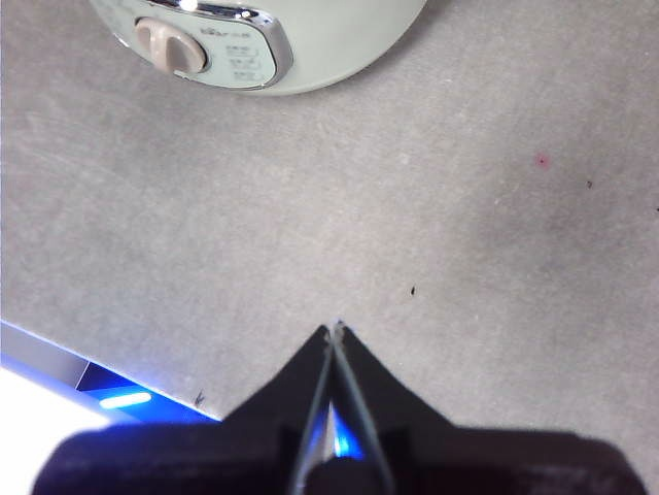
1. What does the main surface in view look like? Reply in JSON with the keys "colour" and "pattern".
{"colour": "grey", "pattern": "mottled"}
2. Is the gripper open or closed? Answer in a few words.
Closed, or nearly so
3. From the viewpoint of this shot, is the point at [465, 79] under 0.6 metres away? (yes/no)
yes
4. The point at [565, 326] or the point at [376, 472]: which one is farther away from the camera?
the point at [565, 326]
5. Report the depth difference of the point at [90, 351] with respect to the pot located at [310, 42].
0.05 metres
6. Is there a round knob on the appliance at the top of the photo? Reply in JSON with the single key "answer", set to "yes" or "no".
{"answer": "yes"}
